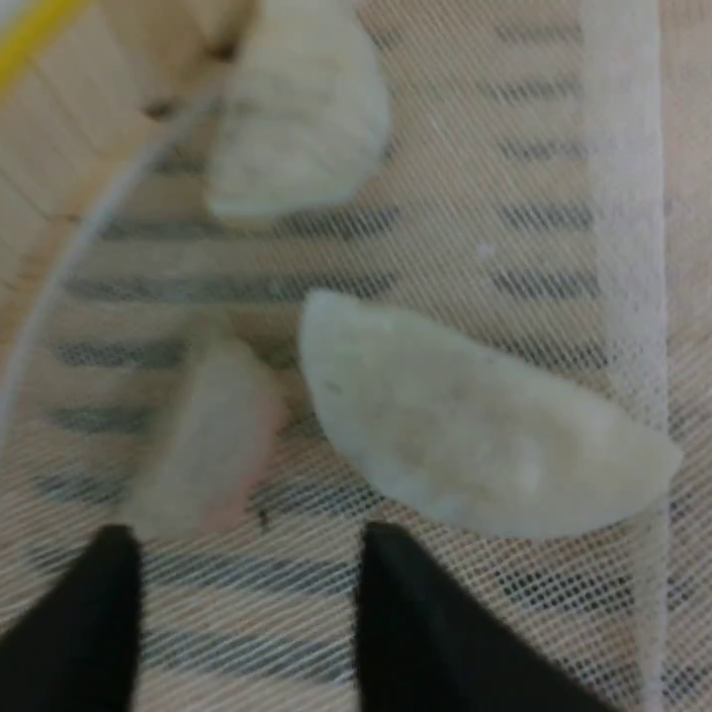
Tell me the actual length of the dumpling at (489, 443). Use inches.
2.6 inches
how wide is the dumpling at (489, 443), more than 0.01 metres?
yes
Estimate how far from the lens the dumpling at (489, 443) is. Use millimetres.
163 millimetres
